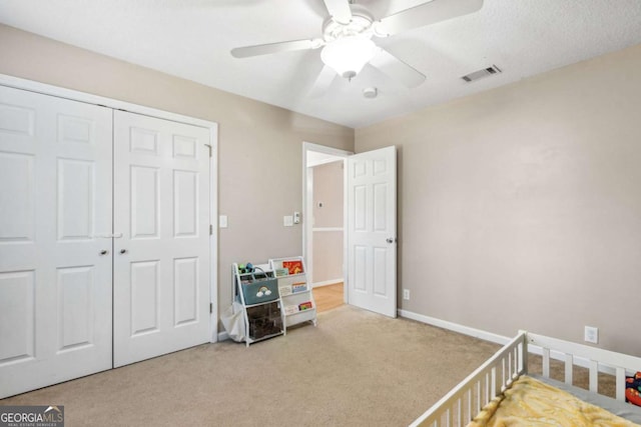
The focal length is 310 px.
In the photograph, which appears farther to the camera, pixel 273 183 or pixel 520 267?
pixel 273 183

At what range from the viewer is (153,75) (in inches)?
102

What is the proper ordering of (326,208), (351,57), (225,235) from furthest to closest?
(326,208) → (225,235) → (351,57)

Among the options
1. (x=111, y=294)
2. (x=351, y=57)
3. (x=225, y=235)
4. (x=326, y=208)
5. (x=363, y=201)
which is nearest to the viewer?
(x=351, y=57)

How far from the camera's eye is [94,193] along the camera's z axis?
230cm

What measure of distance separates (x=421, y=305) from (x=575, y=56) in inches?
103

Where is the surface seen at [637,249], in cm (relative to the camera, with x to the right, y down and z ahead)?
(223, 25, 218)

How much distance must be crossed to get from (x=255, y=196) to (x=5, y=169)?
5.99ft

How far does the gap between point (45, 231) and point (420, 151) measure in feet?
11.2

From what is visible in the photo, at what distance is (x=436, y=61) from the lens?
95.4 inches

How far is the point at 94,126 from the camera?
2305 mm

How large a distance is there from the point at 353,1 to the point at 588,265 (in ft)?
8.32

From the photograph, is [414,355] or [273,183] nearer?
[414,355]

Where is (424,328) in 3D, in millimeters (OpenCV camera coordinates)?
(1081, 1202, 3221)

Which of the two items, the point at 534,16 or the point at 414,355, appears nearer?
the point at 534,16

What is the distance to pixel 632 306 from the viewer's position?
2.19 meters

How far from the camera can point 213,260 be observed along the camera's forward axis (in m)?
2.88

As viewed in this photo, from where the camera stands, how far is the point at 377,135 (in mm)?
3939

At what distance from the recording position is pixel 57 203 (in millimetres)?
2162

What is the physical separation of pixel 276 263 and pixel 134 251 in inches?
52.9

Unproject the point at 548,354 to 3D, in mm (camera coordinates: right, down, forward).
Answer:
(1165, 722, 1578)

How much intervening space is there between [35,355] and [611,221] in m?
4.16

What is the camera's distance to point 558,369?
232 cm
